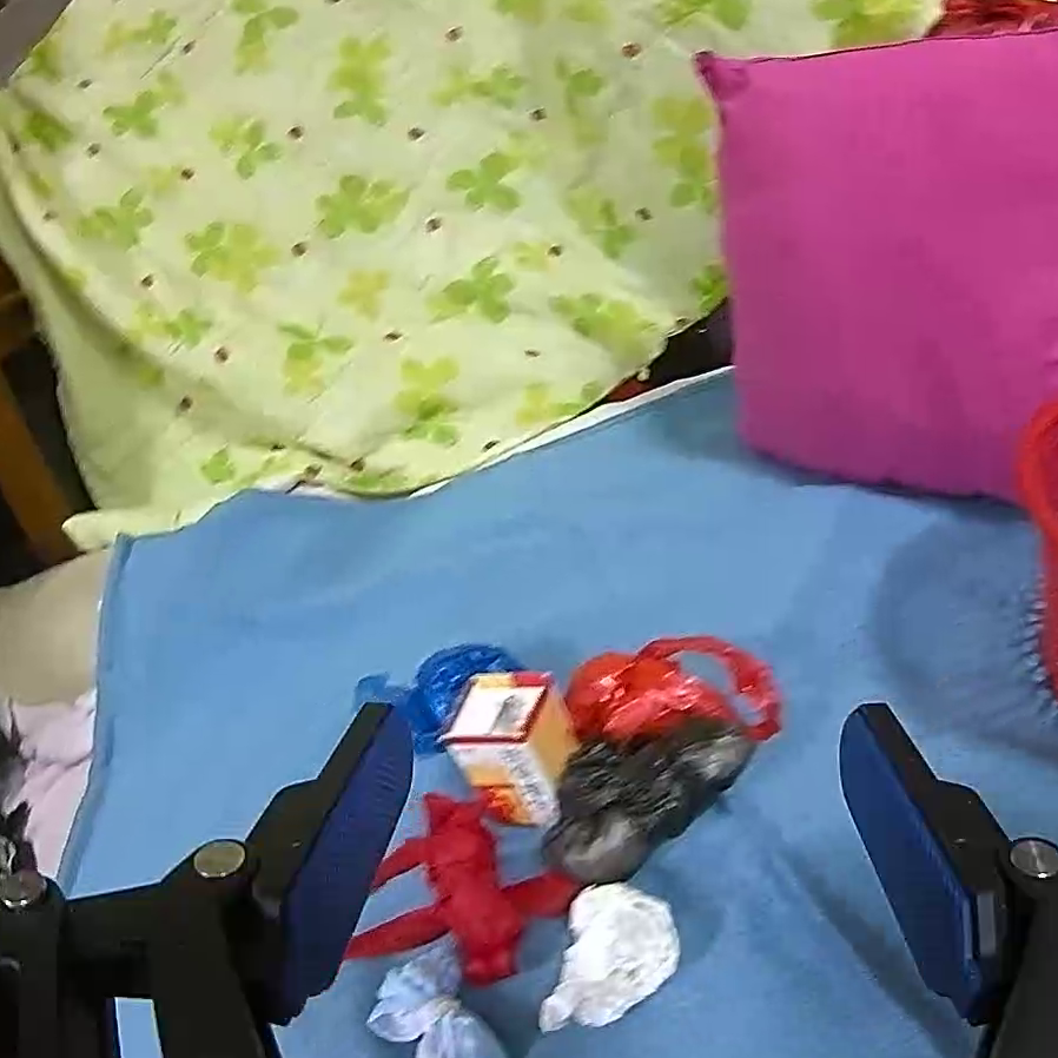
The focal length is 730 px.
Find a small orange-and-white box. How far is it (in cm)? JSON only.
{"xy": [508, 739], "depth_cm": 34.9}
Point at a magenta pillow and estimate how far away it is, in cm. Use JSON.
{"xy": [939, 258], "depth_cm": 43.3}
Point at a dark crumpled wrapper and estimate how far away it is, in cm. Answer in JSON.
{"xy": [639, 797], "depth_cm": 33.7}
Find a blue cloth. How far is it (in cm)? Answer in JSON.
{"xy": [739, 566], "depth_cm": 55.0}
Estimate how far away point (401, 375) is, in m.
0.902
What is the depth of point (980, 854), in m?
0.074
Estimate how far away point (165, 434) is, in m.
0.929
